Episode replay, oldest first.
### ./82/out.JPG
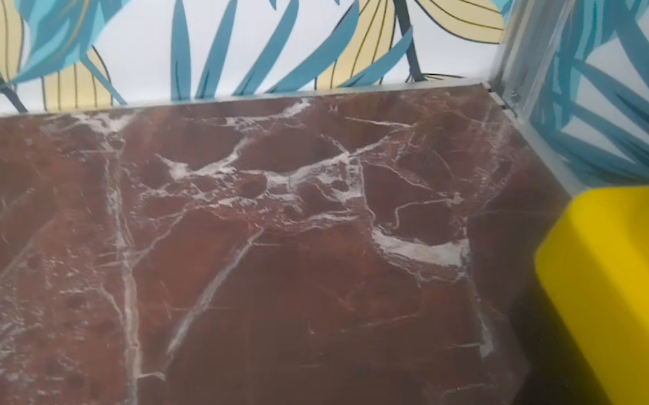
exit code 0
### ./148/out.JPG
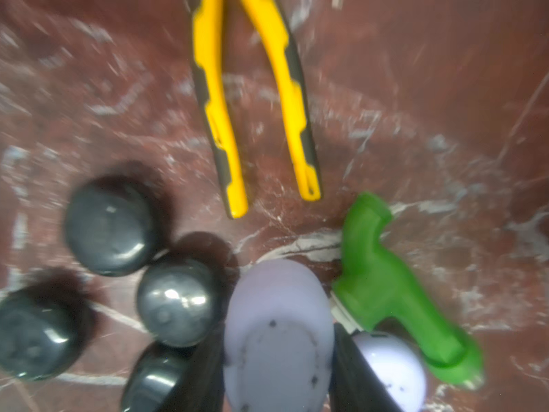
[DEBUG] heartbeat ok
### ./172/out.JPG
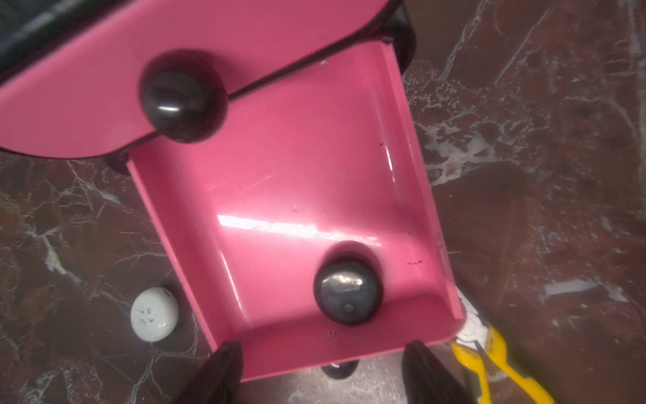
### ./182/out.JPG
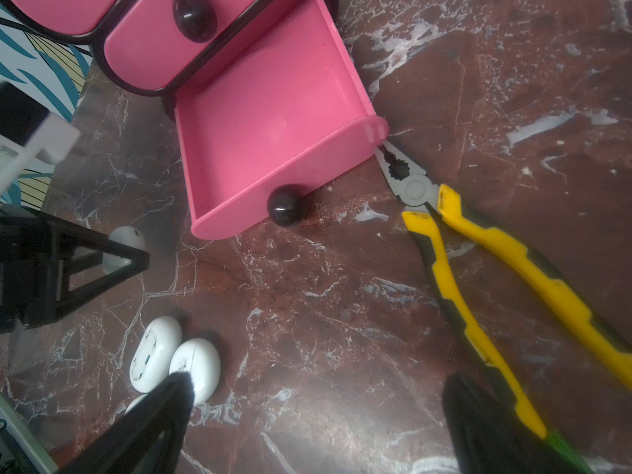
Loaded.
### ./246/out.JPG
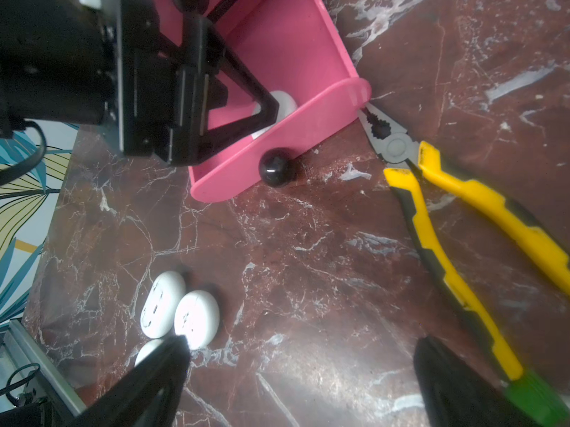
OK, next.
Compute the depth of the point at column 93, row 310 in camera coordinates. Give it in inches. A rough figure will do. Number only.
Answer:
15
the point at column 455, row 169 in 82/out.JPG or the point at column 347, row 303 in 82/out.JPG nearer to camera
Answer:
point at column 347, row 303 in 82/out.JPG
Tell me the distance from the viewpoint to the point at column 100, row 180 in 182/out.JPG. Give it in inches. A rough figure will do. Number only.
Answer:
16
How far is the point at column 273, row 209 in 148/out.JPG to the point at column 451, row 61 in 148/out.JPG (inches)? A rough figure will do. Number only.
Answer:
5
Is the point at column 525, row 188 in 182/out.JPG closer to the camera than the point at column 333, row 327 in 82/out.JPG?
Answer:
yep
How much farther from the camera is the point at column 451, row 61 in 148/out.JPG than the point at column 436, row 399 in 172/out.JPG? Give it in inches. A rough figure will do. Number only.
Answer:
2
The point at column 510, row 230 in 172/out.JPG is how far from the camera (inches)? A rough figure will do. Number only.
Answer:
8
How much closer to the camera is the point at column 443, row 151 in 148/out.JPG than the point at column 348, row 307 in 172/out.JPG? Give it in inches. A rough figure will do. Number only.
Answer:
2
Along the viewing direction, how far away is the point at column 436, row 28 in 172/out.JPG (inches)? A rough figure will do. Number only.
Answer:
9
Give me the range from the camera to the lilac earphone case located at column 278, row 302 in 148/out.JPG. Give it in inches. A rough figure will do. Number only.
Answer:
3
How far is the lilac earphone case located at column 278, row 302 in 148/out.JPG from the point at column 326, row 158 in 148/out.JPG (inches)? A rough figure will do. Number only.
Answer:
3
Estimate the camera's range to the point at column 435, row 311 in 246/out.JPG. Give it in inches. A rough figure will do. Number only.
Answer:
6
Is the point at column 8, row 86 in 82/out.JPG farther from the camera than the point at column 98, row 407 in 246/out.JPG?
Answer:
yep
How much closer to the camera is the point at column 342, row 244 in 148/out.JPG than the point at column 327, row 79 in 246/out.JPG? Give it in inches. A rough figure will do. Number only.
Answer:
3
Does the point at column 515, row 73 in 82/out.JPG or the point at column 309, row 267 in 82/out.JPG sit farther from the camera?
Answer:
point at column 515, row 73 in 82/out.JPG
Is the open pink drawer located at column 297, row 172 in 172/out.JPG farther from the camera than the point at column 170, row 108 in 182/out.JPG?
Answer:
nope
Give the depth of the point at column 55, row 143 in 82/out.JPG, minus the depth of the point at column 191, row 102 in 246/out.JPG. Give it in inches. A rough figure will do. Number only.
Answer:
11
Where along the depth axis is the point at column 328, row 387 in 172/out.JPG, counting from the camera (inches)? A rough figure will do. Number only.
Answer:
9
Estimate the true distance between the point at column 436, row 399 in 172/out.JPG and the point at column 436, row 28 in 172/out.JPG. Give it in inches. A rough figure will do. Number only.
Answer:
10
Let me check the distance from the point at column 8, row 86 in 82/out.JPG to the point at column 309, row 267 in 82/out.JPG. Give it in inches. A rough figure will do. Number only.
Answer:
15
